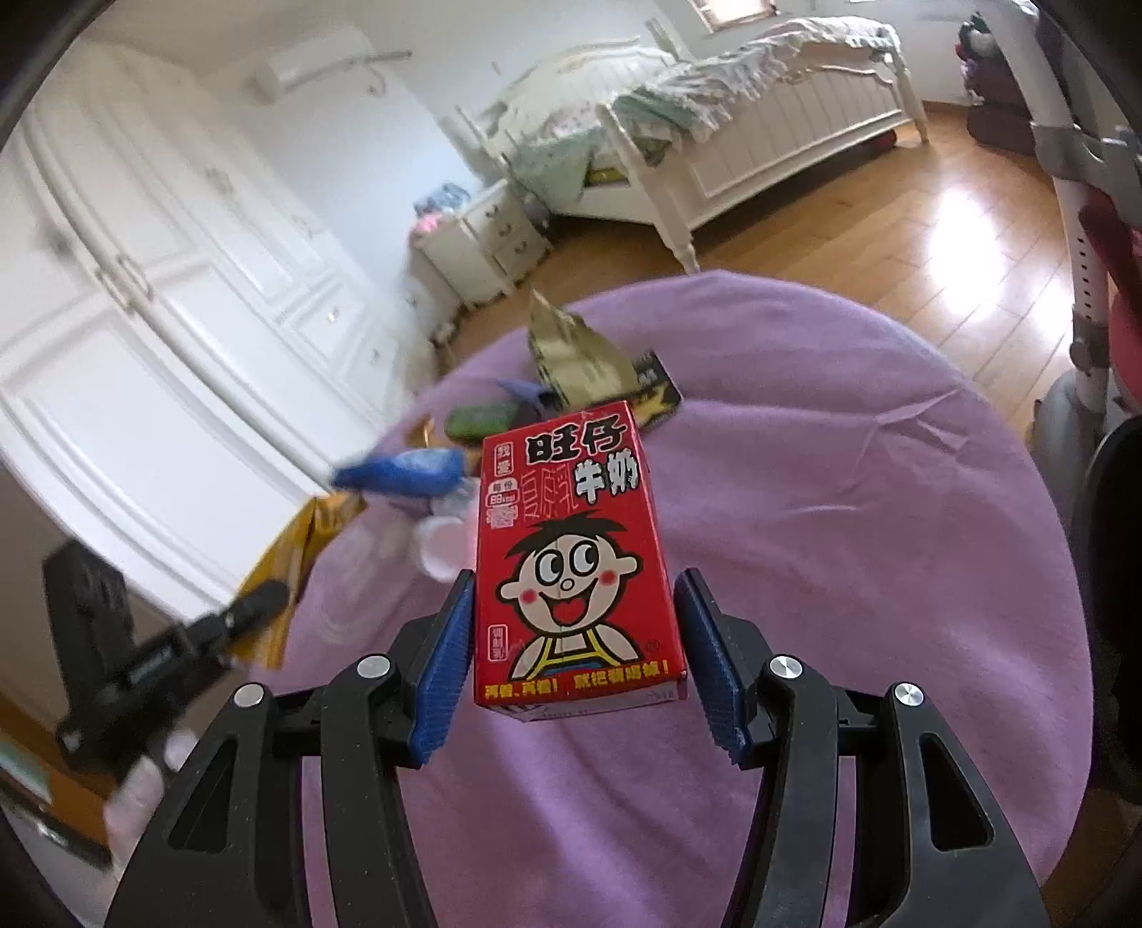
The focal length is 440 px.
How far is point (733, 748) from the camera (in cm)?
6.9
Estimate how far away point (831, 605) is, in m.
0.13
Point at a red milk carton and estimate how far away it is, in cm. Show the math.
Position in the image: (575, 565)
Edges: (475, 586), (660, 548)
Apparent size = √((660 − 475)² + (586 − 548)²) = 189 px
Physical size ≈ 4.9 cm
Distance = focal length × physical size / apparent size = 440 × 4.9 / 189 = 11.4 cm
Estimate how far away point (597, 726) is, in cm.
15.3
